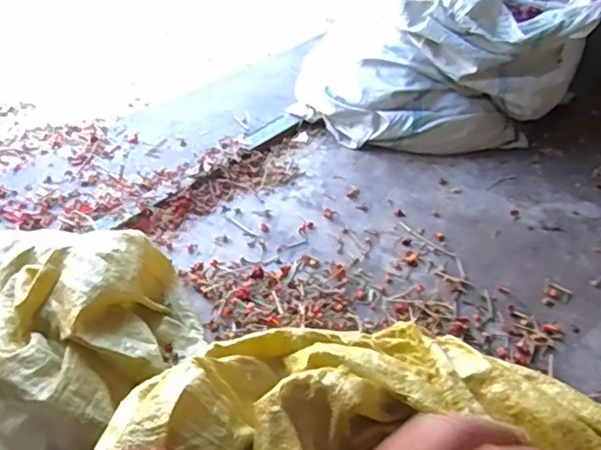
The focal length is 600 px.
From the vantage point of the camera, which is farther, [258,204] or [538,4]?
[538,4]

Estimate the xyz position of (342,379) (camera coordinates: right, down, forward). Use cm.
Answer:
(3.5, 13.3, 51.7)

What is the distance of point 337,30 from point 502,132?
0.534 meters

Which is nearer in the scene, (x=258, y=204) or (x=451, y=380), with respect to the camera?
(x=451, y=380)

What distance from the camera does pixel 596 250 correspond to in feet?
4.624

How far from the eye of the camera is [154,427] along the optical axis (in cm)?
45.8

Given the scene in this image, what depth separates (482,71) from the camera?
1.548m

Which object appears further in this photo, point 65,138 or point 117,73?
point 117,73

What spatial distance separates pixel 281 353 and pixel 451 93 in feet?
3.752

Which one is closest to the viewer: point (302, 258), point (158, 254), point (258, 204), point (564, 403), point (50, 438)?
point (564, 403)

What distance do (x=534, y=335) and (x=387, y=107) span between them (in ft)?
2.348

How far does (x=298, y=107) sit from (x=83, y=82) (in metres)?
0.742

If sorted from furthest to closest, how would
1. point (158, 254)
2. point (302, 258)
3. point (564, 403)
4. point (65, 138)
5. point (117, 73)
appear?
point (117, 73) > point (65, 138) > point (302, 258) > point (158, 254) > point (564, 403)

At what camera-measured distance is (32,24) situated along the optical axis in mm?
2342

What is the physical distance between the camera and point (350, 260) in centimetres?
134.9

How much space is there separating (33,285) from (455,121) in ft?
3.780

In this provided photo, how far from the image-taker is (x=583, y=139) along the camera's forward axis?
176.8cm

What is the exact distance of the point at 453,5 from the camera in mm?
1572

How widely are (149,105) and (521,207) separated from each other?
1.104 meters

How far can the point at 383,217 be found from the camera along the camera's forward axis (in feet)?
4.824

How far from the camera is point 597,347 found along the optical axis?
1.227m

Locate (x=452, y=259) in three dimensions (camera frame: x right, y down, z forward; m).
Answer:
(0.338, 0.079, 1.375)

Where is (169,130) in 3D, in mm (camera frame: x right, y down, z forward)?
(-375, -269, 1709)
